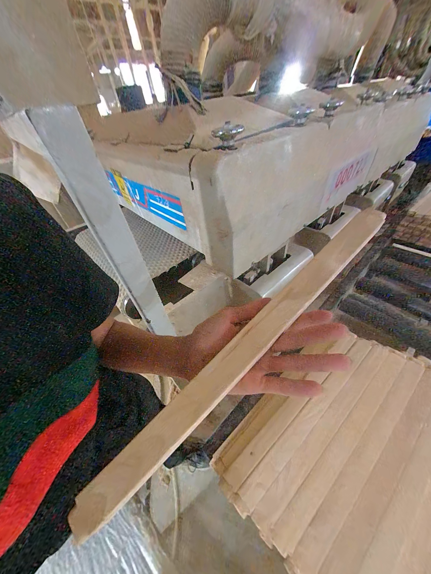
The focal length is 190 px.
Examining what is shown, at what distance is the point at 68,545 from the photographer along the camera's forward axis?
1.155ft

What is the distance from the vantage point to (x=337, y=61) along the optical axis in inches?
35.78

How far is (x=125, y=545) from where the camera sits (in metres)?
0.34

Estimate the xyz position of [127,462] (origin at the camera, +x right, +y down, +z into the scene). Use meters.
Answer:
(-0.073, 0.147, 0.161)

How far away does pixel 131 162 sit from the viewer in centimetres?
61.3

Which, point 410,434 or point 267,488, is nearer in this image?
point 267,488

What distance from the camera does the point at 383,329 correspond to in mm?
692

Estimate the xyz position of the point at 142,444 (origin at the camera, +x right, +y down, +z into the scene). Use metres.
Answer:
(-0.063, 0.136, 0.166)

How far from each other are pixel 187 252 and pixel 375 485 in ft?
2.43

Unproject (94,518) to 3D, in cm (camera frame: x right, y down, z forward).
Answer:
(-9.4, 18.0, 15.0)

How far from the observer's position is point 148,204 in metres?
0.69

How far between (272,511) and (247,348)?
30.8 cm

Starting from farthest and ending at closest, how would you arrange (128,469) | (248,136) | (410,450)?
(248,136) > (410,450) > (128,469)

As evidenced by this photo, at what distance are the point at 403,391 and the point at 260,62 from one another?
123.2 centimetres

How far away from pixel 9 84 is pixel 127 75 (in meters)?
0.44

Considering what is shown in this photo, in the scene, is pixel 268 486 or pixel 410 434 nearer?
pixel 268 486

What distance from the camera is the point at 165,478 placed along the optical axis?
95.2 cm

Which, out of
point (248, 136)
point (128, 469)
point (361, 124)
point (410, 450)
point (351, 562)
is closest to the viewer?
point (128, 469)

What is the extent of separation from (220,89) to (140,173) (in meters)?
0.86

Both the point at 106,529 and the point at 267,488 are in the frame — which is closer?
the point at 267,488

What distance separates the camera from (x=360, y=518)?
291 mm

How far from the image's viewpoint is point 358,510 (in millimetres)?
297

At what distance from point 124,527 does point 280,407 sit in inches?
14.17
